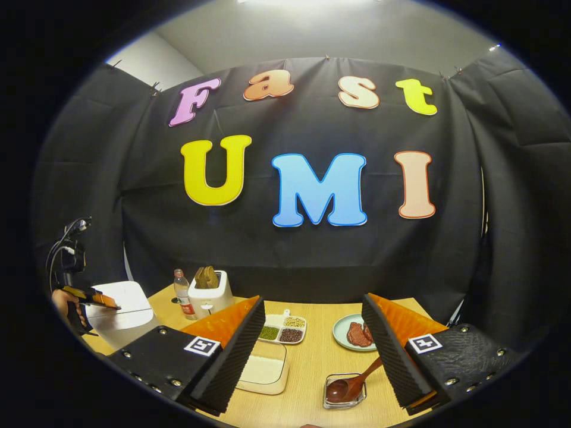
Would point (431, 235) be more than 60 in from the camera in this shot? nope
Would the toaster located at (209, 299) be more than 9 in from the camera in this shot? yep
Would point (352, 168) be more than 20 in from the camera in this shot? yep
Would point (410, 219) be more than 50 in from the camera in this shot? nope
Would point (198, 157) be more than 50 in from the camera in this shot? nope
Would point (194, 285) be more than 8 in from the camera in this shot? yep
